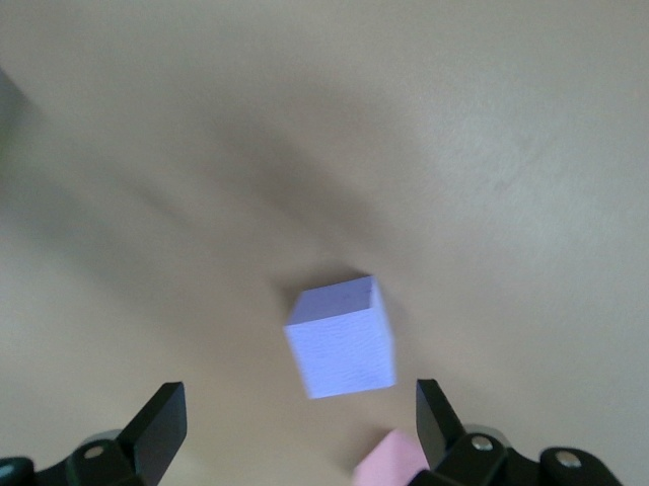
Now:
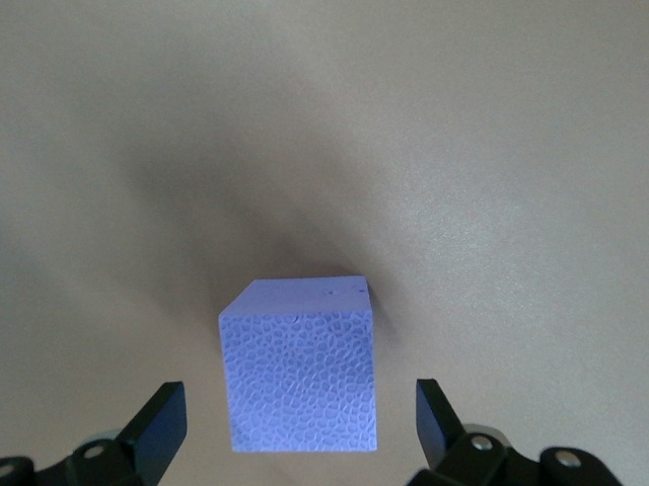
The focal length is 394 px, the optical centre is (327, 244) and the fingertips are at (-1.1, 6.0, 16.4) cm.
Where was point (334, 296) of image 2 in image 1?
[350, 298]
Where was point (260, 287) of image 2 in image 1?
[306, 297]
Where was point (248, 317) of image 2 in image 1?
[303, 323]
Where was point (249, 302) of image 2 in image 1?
[300, 310]
